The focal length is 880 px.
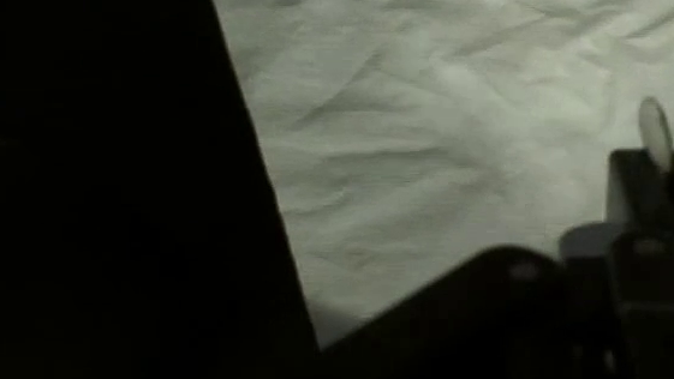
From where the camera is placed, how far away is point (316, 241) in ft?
1.018

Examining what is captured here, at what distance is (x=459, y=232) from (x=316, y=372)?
196 millimetres

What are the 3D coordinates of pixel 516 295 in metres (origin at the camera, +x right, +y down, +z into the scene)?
(0.023, 0.014, 0.113)

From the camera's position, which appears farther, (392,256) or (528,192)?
(392,256)

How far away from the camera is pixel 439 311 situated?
111 millimetres

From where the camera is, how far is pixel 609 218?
6.14 inches

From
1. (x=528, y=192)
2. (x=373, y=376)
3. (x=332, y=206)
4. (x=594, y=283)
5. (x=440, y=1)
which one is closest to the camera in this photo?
(x=373, y=376)

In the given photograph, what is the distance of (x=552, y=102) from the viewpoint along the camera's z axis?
0.867 feet

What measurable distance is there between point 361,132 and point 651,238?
0.168 m

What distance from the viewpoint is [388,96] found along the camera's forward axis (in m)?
0.277

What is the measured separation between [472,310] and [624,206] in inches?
1.84

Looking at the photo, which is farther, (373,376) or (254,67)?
(254,67)

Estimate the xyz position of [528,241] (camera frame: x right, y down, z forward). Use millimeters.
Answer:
(63, 18, 287)

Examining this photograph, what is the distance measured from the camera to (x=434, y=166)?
28.5cm

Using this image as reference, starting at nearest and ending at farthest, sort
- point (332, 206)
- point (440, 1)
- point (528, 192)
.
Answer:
1. point (440, 1)
2. point (528, 192)
3. point (332, 206)

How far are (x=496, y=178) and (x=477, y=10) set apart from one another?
0.057 metres

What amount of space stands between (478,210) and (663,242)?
16.6 cm

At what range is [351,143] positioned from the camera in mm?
289

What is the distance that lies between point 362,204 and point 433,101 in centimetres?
4.6

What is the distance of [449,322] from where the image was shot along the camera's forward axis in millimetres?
109

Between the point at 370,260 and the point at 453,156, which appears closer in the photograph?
the point at 453,156

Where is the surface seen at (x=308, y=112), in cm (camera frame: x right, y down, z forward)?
(-0.9, -2.5, 28.6)

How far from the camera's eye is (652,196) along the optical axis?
0.459 ft
